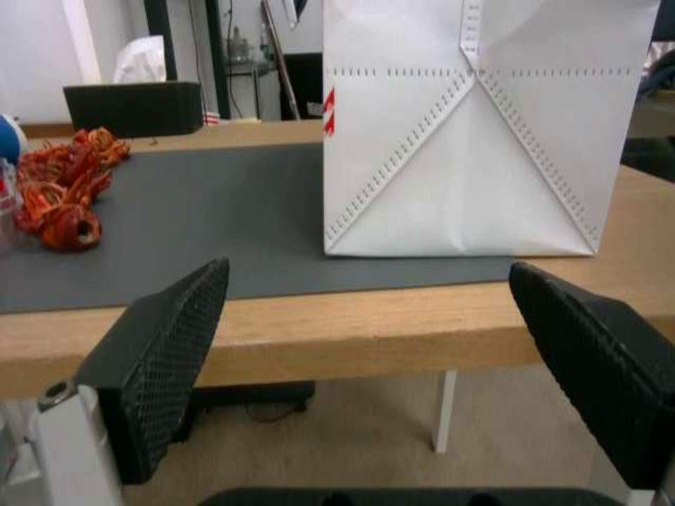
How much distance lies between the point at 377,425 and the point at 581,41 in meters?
1.181

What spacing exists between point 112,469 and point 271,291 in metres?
0.166

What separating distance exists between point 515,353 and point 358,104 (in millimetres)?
149

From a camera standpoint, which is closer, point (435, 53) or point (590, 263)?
point (435, 53)

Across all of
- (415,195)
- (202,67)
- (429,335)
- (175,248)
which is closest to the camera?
(429,335)

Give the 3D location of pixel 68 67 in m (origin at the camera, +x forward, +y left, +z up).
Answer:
(0.709, 0.570, 0.302)

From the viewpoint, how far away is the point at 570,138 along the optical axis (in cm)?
22.5

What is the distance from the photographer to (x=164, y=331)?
0.260ft

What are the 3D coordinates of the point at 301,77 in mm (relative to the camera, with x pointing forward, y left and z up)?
(2558, 284, 1016)

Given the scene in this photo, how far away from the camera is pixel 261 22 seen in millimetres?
2486

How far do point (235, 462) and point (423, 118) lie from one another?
115.0 cm

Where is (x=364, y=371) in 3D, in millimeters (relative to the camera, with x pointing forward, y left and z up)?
(198, -14, -50)

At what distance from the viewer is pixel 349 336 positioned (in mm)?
193

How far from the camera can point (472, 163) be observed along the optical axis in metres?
0.234

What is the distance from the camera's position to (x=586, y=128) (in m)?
0.222

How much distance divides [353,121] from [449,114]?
6.3cm

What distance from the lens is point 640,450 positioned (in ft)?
0.237

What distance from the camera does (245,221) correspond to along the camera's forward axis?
325 millimetres

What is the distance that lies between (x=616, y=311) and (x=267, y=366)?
0.522 feet

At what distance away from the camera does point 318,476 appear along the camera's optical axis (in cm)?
109.5

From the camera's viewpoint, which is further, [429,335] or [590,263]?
[590,263]

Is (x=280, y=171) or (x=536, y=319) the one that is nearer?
(x=536, y=319)

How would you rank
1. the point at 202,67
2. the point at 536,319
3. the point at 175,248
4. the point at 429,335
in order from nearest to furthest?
the point at 536,319 → the point at 429,335 → the point at 175,248 → the point at 202,67
